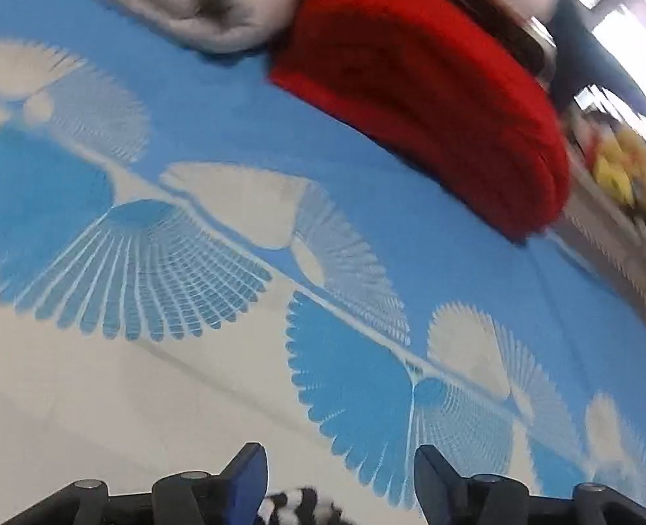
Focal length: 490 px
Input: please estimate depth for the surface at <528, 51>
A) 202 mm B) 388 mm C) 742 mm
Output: C
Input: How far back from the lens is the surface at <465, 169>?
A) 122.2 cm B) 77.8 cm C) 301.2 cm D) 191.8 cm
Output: B
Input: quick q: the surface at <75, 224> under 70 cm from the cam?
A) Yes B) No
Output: A
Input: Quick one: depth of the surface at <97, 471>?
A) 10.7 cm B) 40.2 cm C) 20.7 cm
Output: C
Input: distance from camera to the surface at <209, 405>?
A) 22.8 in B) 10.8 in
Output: B
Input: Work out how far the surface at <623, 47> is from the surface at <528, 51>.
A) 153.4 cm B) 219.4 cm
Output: A
